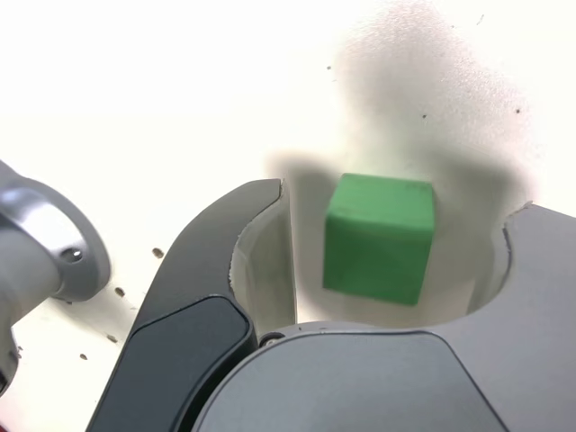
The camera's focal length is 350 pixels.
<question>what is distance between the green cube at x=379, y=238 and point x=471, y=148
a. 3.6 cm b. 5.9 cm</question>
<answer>b. 5.9 cm</answer>
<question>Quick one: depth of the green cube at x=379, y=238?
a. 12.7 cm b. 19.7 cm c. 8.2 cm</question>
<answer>a. 12.7 cm</answer>
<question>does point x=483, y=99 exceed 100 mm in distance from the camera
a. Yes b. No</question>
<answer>a. Yes</answer>
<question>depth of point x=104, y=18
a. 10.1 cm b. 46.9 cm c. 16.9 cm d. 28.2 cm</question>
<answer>c. 16.9 cm</answer>
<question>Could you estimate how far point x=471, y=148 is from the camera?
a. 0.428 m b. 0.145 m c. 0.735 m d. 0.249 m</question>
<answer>b. 0.145 m</answer>
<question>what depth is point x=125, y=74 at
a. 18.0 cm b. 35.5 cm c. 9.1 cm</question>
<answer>a. 18.0 cm</answer>
